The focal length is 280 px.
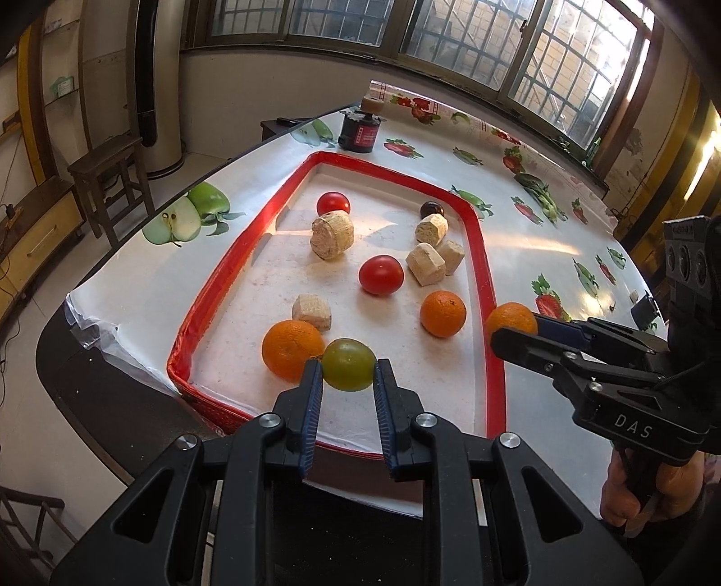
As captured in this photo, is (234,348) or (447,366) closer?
(234,348)

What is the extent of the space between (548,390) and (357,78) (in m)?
1.515

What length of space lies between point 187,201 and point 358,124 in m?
0.279

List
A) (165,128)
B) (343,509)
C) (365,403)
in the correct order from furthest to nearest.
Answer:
(165,128), (365,403), (343,509)

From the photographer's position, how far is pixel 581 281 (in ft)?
1.127

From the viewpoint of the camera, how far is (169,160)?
1463mm

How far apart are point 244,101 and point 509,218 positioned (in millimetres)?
1686

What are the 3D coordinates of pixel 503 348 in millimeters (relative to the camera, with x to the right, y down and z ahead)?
(87, 29, 135)

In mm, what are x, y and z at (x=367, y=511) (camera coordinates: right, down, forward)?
(12, 120, 119)

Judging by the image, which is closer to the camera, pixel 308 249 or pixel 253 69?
pixel 308 249

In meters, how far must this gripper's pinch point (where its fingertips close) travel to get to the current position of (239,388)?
0.071

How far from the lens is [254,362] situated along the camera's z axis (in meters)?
0.165

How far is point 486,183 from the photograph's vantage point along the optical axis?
18.09 inches

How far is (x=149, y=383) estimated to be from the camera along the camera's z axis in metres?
0.120

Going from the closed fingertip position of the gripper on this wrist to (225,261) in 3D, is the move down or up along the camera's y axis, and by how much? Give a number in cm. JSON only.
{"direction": "up", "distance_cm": 5.8}

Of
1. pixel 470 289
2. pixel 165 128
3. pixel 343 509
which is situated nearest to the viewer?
pixel 343 509

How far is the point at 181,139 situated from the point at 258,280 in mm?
2203

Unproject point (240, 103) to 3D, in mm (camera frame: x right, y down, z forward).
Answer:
(-663, -1206, 1340)

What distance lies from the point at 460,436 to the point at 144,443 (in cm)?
16.4

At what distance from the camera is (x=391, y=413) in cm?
8.3

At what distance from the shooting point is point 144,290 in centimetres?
17.1

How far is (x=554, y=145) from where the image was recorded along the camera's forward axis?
972 millimetres

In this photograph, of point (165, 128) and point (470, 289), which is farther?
point (165, 128)

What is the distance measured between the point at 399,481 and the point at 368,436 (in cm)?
9.2

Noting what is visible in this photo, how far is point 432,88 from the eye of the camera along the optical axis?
1.038 meters

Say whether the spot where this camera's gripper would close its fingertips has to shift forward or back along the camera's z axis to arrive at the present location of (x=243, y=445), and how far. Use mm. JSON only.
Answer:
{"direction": "back", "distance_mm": 65}

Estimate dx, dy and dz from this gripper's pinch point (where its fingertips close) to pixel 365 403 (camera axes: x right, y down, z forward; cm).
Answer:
(1.2, 3.3, 3.5)
